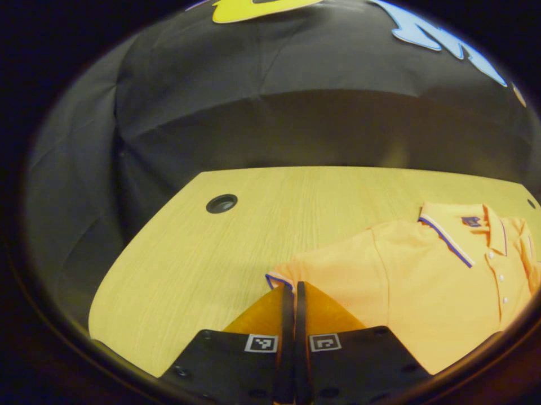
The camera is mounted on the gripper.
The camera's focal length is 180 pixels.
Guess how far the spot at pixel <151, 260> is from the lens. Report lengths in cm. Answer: I'd estimate 19.3cm.
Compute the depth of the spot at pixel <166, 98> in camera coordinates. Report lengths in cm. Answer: I'd estimate 36.4cm.
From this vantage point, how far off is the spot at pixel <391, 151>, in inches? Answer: 11.7in, roughly.
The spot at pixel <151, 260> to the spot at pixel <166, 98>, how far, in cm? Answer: It comes to 47.1cm.
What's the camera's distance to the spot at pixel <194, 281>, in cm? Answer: 16.2cm.
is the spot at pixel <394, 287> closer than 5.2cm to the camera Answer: nope
